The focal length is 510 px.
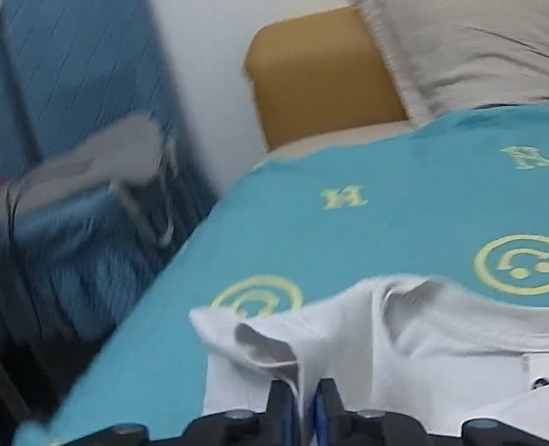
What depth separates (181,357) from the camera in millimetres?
355

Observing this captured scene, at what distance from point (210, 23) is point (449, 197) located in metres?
0.698

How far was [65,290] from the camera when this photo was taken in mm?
787

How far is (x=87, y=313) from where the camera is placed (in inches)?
31.56

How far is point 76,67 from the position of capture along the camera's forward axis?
1.031 m

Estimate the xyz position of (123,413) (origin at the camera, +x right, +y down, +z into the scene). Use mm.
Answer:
(-101, 124, 315)

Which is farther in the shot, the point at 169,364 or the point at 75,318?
the point at 75,318

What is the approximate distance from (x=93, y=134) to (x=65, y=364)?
19.67 inches

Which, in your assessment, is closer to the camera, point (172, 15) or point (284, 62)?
point (284, 62)

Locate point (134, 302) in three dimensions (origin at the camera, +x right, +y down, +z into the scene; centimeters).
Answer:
(-22.2, 12.3, 78.6)

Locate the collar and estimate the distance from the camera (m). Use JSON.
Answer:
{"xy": [532, 324], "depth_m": 0.251}

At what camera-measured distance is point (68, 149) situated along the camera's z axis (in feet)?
3.649

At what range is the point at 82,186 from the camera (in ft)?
2.571

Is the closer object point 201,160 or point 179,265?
point 179,265

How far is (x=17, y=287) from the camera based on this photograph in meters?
0.793

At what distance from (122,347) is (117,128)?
713 millimetres

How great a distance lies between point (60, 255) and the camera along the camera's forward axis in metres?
0.759

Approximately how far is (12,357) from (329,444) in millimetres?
980
